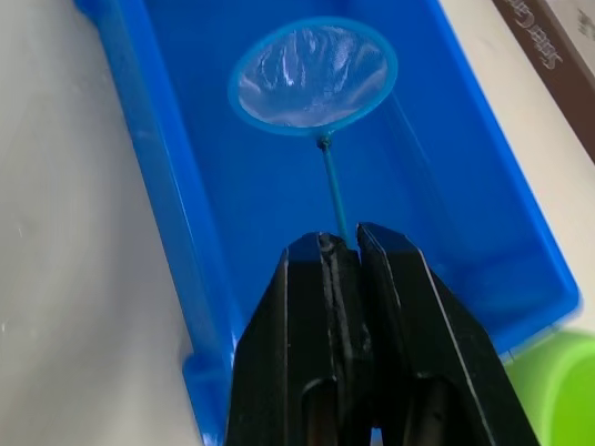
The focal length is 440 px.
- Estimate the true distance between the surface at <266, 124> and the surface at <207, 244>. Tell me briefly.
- Best guess: 63 millimeters.
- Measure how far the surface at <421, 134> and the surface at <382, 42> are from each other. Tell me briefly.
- Best guess: 96 millimeters.
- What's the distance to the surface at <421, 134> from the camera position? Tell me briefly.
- The camera is 273 millimeters from the surface at <421, 134>.
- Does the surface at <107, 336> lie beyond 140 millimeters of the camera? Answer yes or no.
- yes
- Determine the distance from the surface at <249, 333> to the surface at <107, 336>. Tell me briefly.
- The distance is about 145 millimeters.
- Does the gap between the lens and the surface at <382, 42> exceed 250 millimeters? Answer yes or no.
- no
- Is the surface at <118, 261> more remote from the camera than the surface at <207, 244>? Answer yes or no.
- yes
